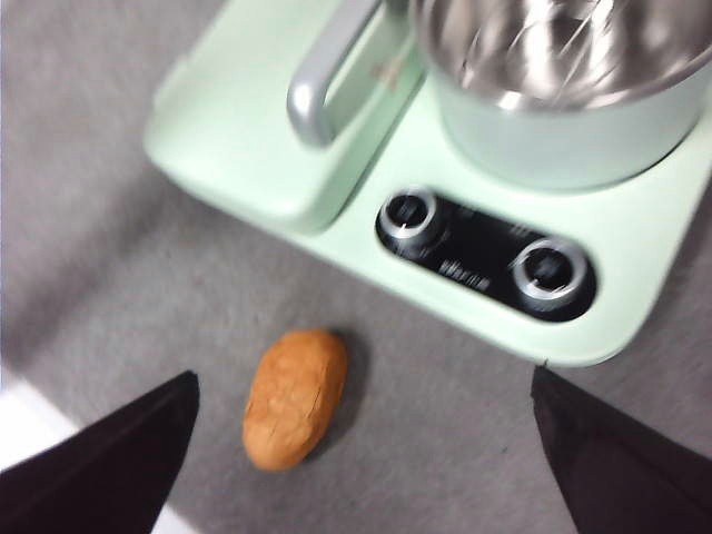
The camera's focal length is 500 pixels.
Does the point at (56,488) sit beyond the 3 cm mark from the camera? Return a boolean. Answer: true
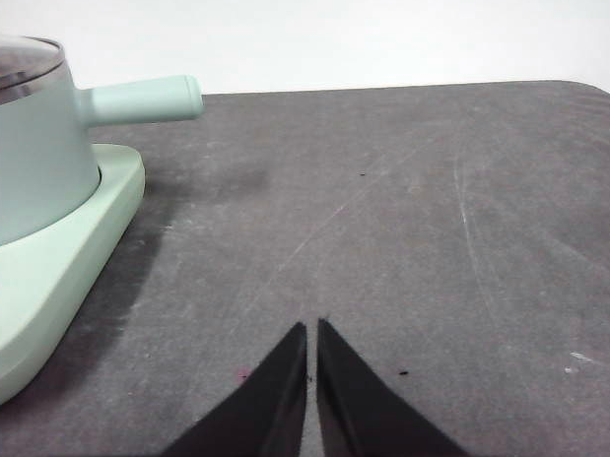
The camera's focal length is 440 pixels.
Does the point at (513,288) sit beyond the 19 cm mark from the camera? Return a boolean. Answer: true
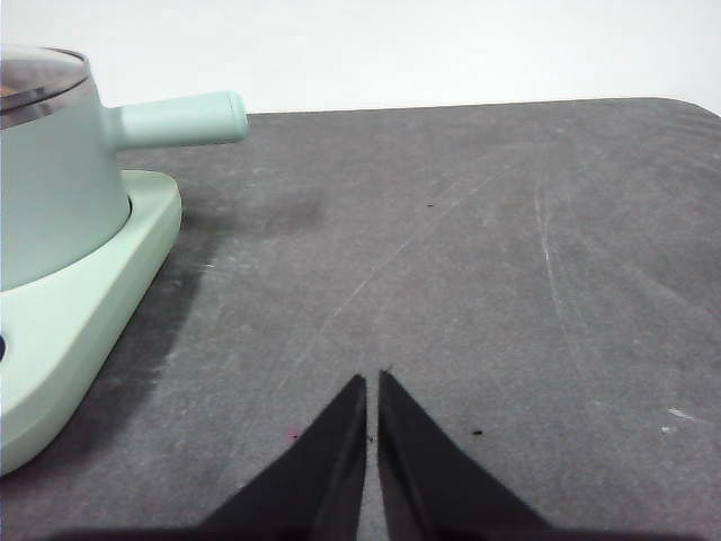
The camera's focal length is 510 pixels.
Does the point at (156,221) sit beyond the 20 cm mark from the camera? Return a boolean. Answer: true
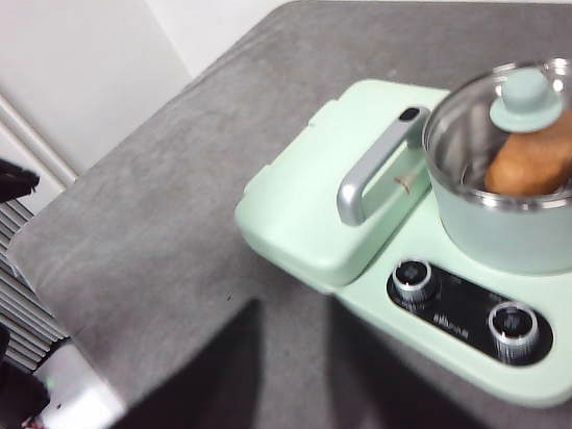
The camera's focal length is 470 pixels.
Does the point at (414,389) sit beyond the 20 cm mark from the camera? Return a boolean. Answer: false
